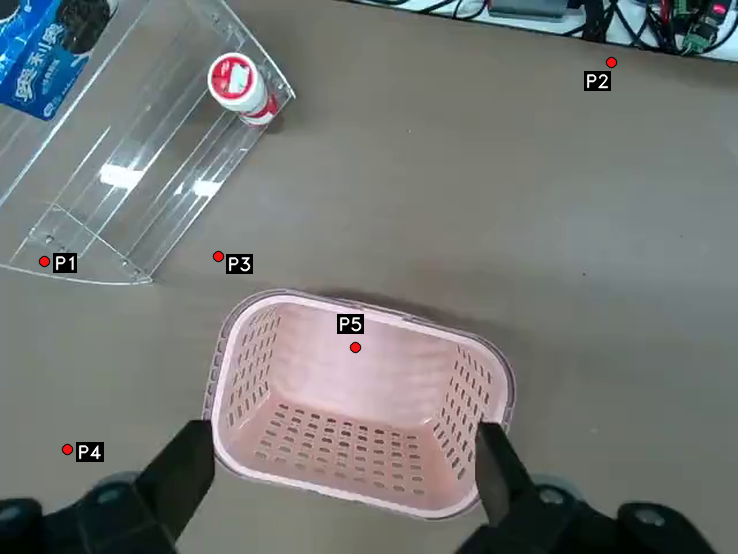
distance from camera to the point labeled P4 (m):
0.630
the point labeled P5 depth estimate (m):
0.606
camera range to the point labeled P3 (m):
0.604
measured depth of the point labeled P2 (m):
0.578
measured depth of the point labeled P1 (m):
0.596
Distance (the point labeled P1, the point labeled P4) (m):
0.268
